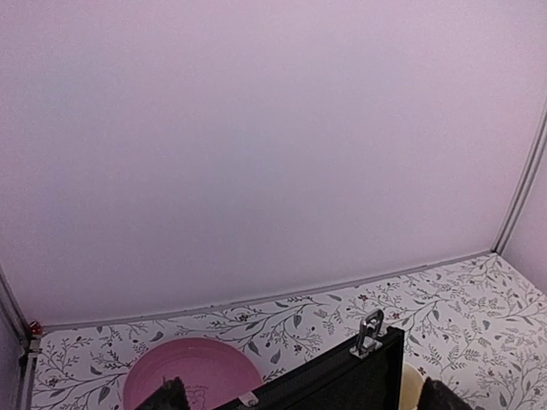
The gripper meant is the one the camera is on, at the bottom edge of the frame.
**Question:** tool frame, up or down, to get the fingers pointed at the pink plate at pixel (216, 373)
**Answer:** Down.

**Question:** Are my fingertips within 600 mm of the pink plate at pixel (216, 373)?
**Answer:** Yes.

